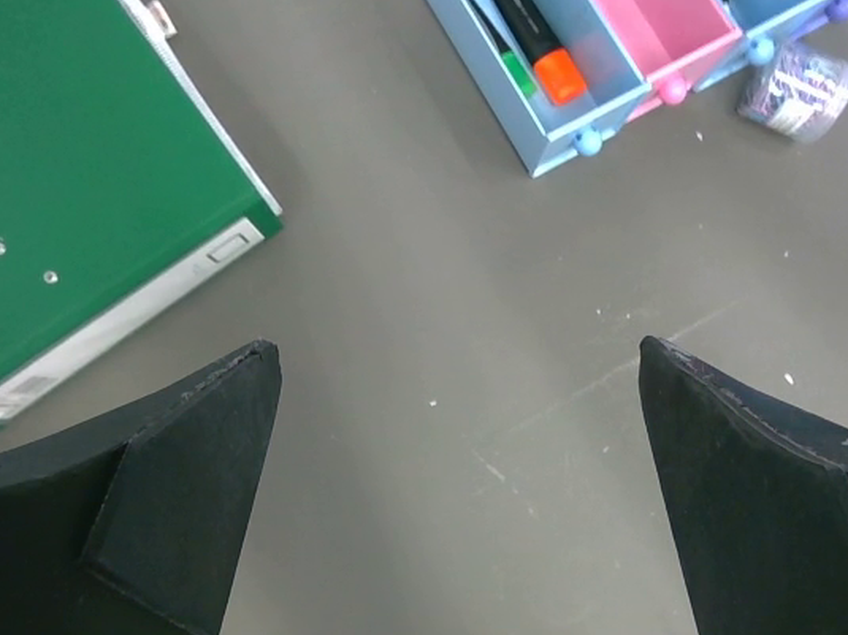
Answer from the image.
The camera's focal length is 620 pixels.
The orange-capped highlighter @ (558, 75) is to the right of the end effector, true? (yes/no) yes
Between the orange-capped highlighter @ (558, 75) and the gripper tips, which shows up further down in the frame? the gripper tips
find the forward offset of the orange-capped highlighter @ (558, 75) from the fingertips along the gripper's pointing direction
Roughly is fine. 0.31 m
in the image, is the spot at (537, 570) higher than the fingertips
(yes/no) no
